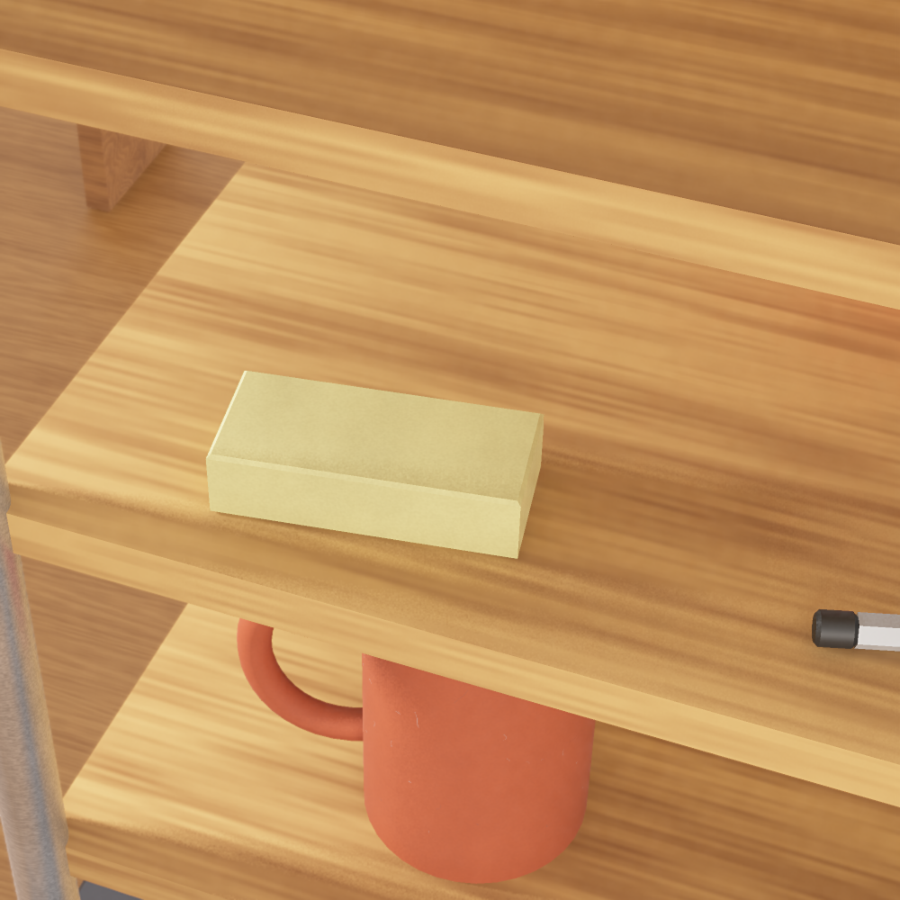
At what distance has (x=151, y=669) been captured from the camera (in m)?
0.623

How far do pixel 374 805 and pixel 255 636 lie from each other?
0.201ft

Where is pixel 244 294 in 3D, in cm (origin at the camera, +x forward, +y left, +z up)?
(55.1, 5.7, 4.3)

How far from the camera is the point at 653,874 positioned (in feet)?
1.869

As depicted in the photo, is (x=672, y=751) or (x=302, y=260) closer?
(x=302, y=260)

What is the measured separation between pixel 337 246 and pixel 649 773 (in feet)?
0.595

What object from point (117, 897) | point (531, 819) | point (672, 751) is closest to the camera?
point (531, 819)

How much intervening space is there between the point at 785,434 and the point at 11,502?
0.195 meters

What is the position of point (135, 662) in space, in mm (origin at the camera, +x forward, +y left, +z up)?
(1917, 301, -204)

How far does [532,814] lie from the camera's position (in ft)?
1.806

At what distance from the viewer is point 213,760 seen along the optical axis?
23.51 inches

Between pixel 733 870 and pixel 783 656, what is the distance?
5.41 inches

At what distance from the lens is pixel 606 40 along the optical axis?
39.9 centimetres

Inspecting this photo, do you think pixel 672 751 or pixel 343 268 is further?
pixel 672 751

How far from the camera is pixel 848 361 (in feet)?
1.753

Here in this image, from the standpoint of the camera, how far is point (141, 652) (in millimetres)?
1927

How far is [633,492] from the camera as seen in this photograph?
0.494 metres
